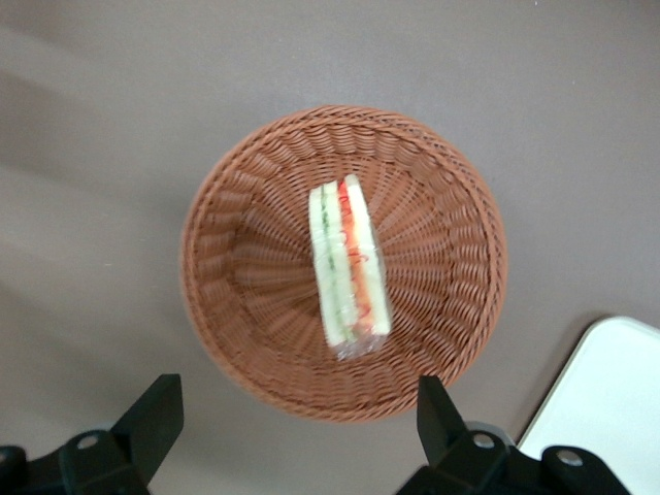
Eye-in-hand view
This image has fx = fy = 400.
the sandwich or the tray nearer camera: the sandwich
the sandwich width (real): 5.2 centimetres
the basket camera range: 39.5 centimetres
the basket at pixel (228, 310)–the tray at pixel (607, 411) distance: 42.1 centimetres
